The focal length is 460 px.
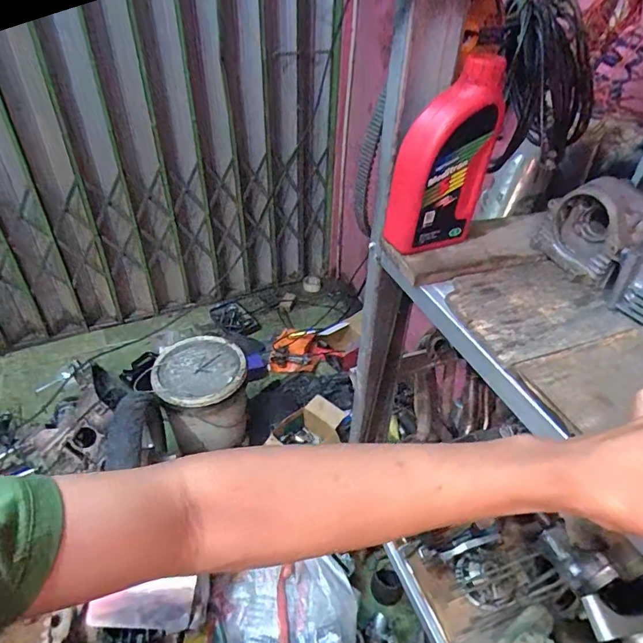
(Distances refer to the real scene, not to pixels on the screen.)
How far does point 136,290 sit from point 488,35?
74.05 inches

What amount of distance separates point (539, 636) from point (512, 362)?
553 millimetres

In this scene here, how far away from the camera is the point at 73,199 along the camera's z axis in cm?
179.2

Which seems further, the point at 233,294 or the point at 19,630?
the point at 233,294

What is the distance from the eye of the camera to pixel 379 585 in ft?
4.18

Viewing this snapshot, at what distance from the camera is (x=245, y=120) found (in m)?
1.57

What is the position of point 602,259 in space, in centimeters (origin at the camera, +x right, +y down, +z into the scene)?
(34.6, -7.6, 56.7)

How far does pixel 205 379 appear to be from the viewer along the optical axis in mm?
1459

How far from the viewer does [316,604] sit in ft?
3.49

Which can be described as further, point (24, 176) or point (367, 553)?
point (24, 176)

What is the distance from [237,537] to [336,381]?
1.42 m

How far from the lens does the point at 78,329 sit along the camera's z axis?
6.762 ft

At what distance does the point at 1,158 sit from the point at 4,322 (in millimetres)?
664

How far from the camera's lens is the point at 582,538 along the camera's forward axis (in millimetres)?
732

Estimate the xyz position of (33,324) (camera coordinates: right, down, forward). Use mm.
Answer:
(-1235, 14, 1970)

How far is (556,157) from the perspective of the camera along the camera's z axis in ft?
1.96

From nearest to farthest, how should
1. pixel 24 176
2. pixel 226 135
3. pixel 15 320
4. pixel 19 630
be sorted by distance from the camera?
pixel 19 630 < pixel 226 135 < pixel 24 176 < pixel 15 320

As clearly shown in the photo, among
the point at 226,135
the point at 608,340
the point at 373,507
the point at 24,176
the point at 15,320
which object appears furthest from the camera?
the point at 15,320

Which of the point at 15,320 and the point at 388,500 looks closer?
the point at 388,500

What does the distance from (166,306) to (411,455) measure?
78.91 inches

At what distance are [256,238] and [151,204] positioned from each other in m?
0.44

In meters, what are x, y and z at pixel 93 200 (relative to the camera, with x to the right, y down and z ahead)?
(-0.918, -0.485, 1.849)

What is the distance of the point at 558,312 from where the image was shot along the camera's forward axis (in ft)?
1.77
